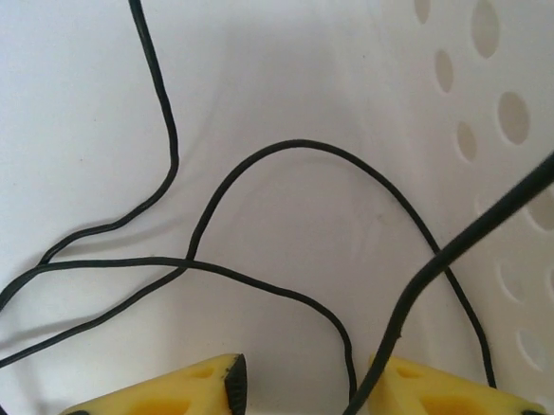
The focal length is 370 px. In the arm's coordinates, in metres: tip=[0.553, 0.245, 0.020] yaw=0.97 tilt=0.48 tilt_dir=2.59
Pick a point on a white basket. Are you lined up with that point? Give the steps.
White basket: pixel (386, 78)
Going straight down, the gripper lands at: (306, 366)
Offset right in the image ≈ 0.021 m
Offset up in the image ≈ 0.075 m
Image right, in the arm's axes = (cos(yaw), sin(yaw)) = (cos(0.97), sin(0.97)) = (0.565, 0.825)
Image up, in the arm's axes = (-sin(yaw), cos(yaw)) = (-0.825, 0.565)
Move = offset right · image right + offset up · image up = 0.021 · (0.565, 0.825) + 0.075 · (-0.825, 0.565) = (-0.050, 0.060) m
Target = tip + move = (0.553, 0.245) + (-0.050, 0.060) = (0.503, 0.305) m
Length of the move = √((-0.050)² + 0.060²) = 0.078 m
Lined up (within 0.02 m)? 0.078 ≥ 0.02, so no
